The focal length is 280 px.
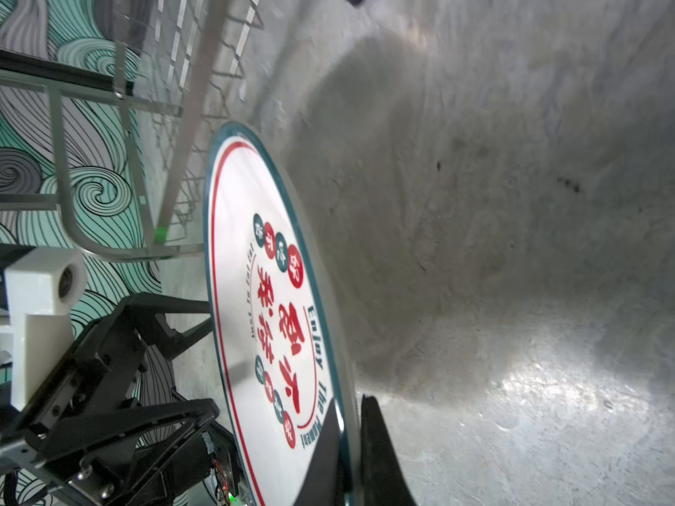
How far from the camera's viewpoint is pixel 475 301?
5.63 inches

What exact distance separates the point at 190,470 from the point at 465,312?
508mm

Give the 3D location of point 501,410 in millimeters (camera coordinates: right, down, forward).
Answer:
(82, 74, 139)

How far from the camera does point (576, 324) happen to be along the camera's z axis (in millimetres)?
113

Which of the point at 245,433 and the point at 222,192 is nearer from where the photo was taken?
the point at 222,192

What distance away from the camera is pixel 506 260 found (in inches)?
5.11

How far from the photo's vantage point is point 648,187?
0.306 ft

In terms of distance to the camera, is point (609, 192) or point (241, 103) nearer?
point (609, 192)

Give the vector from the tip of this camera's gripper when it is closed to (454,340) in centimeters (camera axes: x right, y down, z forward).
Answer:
(6.1, -0.4, 5.9)

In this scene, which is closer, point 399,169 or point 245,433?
point 399,169

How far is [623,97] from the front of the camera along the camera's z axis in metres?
0.096

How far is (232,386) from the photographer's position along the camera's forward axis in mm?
218

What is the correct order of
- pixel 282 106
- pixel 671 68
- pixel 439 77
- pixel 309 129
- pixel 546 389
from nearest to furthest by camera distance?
pixel 671 68
pixel 546 389
pixel 439 77
pixel 309 129
pixel 282 106

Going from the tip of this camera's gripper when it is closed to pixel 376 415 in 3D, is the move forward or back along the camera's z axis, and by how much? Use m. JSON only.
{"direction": "back", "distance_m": 0.021}

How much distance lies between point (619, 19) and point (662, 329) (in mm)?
104

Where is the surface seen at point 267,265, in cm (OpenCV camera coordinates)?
(-3.6, 0.6, 15.3)

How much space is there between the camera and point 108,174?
0.731 meters

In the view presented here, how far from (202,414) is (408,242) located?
165 millimetres

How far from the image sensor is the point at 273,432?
17.2 centimetres

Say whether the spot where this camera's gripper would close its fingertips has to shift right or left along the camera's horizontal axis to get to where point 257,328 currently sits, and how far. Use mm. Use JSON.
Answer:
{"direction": "left", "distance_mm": 53}

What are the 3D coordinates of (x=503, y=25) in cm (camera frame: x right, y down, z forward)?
(7.4, -9.5, 12.1)

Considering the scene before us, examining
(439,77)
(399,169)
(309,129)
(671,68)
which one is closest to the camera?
(671,68)

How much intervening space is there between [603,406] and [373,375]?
0.126 meters

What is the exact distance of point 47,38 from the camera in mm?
620

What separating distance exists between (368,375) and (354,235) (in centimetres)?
9.6

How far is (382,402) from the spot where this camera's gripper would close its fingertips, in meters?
0.119

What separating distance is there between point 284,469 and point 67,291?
6.43 inches
